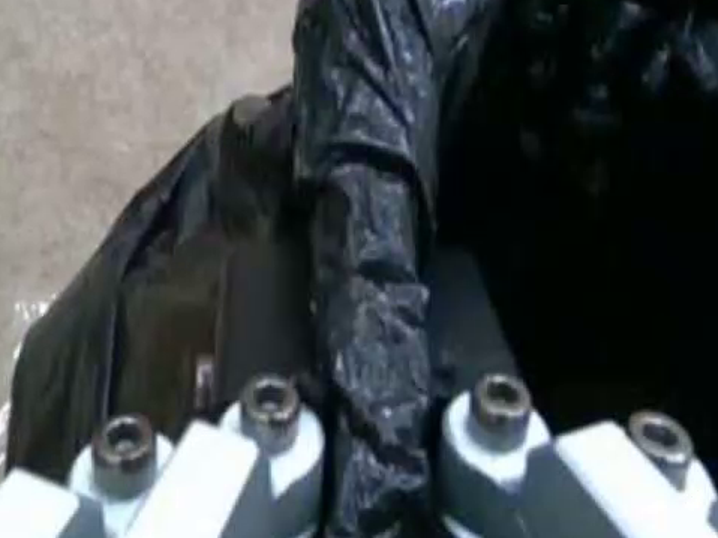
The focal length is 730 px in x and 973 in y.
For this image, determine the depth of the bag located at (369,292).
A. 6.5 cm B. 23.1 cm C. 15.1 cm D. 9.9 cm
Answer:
D
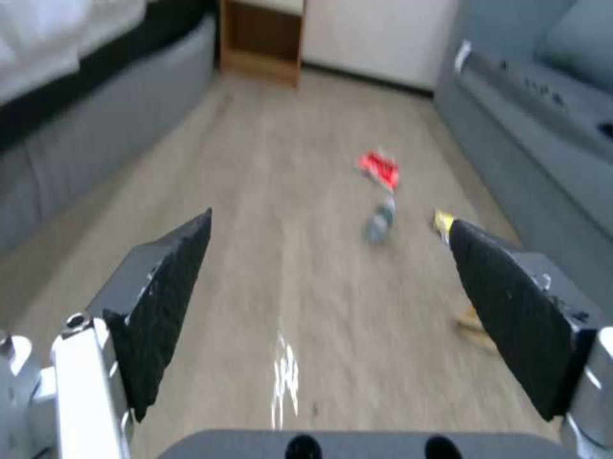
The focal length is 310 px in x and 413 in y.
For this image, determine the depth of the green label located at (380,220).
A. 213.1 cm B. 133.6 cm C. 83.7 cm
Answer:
C
